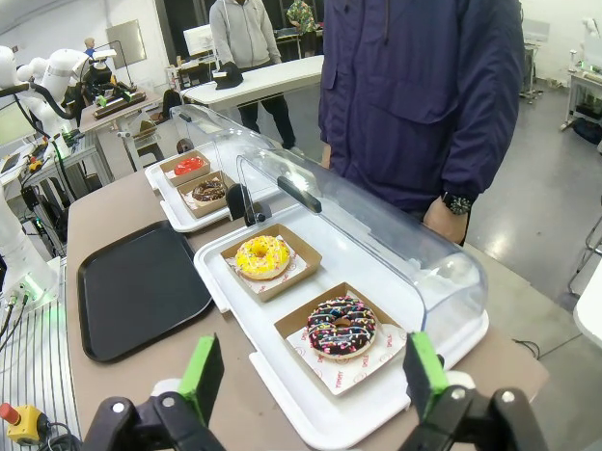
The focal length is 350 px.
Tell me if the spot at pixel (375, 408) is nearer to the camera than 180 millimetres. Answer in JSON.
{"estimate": false}
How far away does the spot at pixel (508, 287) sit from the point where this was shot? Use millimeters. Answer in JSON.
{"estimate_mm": 1394}
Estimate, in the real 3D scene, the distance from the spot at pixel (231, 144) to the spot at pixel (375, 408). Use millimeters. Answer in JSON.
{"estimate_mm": 551}
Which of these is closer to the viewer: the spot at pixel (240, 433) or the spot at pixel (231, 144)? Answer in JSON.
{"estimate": "spot at pixel (240, 433)"}
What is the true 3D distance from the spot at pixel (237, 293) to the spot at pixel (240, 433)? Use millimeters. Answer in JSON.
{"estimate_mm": 242}
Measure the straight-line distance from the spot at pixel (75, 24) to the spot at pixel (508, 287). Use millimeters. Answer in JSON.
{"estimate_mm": 6019}
